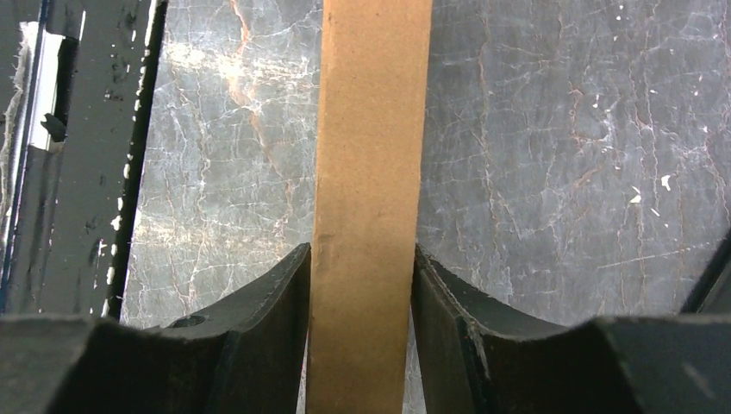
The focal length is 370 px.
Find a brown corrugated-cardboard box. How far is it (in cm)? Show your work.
Location: (374, 29)
Edges: (315, 204), (416, 209)
Size in pixels = sqrt((416 - 315)^2 + (209 - 204)^2) = 101 px
Real size ≈ 2.9 cm
Depth = focal length * real size / size in pixels = 370 * 2.9 / 101 = 10.6 cm
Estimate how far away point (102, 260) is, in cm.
23.2
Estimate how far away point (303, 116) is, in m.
0.24
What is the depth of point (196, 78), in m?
0.23
